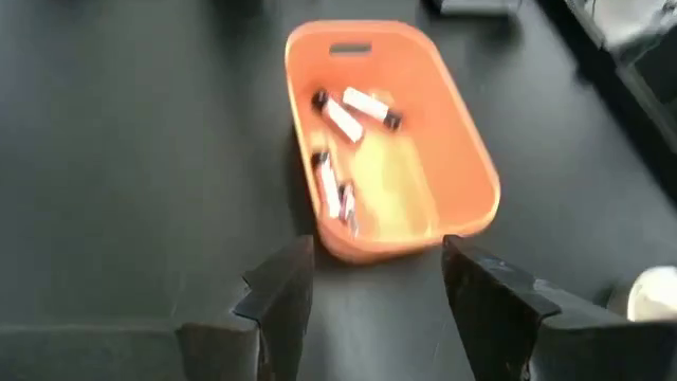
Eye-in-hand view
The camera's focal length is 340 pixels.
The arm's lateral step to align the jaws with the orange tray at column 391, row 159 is 2.8 cm to the right.
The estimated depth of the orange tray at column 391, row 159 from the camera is 26.6 cm.
